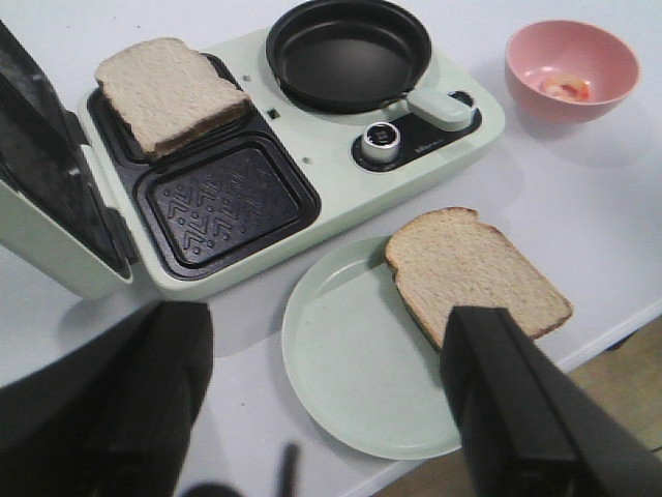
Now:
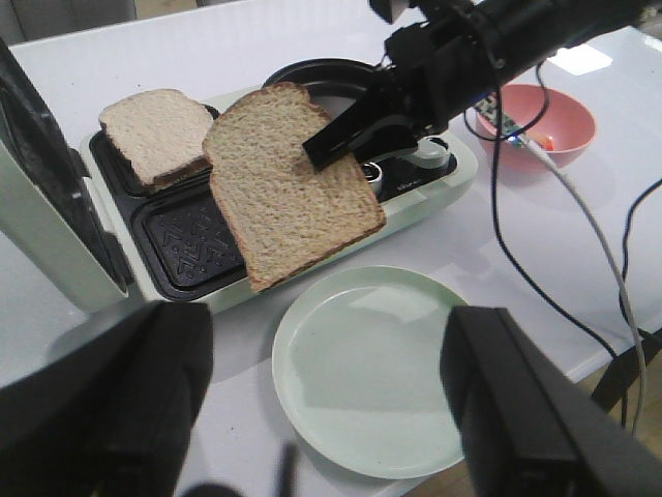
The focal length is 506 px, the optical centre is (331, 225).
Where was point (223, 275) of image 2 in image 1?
[231, 251]
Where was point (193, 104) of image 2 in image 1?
[195, 55]
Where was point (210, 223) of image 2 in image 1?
[216, 192]
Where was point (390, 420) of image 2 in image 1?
[401, 398]
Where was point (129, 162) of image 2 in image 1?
[129, 125]
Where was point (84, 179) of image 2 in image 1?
[82, 148]
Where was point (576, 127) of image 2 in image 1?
[617, 72]
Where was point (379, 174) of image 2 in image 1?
[396, 137]
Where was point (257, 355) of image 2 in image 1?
[268, 329]
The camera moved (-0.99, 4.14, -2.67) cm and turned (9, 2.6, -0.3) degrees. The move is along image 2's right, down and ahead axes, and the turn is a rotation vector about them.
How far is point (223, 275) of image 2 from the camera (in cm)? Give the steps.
Same point in image 1: (231, 251)
Lens distortion: small
Corrected for the turn = (231, 251) rotated by (-9, -2.6, 0.3) degrees = (204, 332)
Shift in y = 332 − 275 = 57 px
Pixels from centre = 332 − 225 = 107 px
Depth = (focal length × move down − pixels from centre × move ahead) / shift = (506 × 4.14 − 107 × (-2.67)) / 57 = (2094.84 − (-285.69)) / 57 = 2380.53 / 57 = 41.8 cm
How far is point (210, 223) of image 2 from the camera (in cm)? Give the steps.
Same point in image 1: (216, 192)
Lens distortion: small
Corrected for the turn = (216, 192) rotated by (-9, -2.6, 0.3) degrees = (191, 271)
Shift in y = 271 − 223 = 48 px
Pixels from centre = 271 − 225 = 46 px
Depth = (focal length × move down − pixels from centre × move ahead) / shift = (506 × 4.14 − 46 × (-2.67)) / 48 = (2094.84 − (-122.82)) / 48 = 2217.66 / 48 = 46.2 cm
